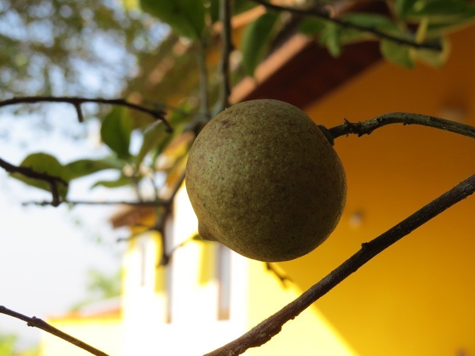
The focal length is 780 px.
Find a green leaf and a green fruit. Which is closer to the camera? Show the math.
Green leaf: at (256, 41), depth ≈ 49.2 cm
Green fruit: at (265, 181), depth ≈ 26.8 cm
Comparison: 26.8 < 49.2
Closer: green fruit
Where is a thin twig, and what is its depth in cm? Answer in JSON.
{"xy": [103, 203], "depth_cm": 40.3}
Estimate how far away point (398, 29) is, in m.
0.513
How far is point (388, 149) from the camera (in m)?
0.523
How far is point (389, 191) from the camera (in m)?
0.510
